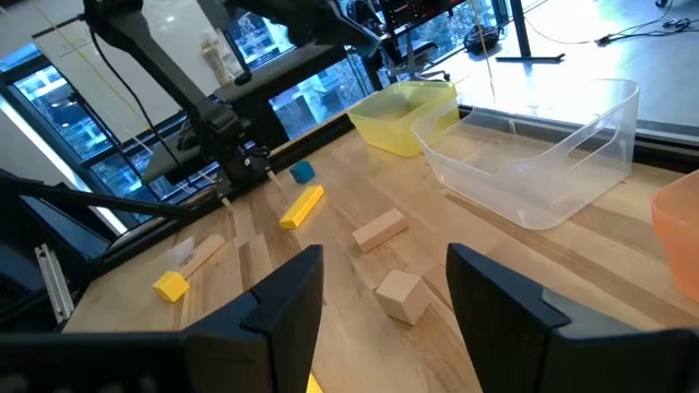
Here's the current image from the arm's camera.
which one closer to camera, the plain wooden cube at pixel 401,290 or the orange bin at pixel 675,200?
Answer:
The orange bin
Looking at the plain wooden cube at pixel 401,290, how wide is it?
Answer:
Around 4.1cm
If I drew a straight line from the plain wooden cube at pixel 401,290 to the orange bin at pixel 675,200, how long would it be?
Answer:
Around 19.1cm
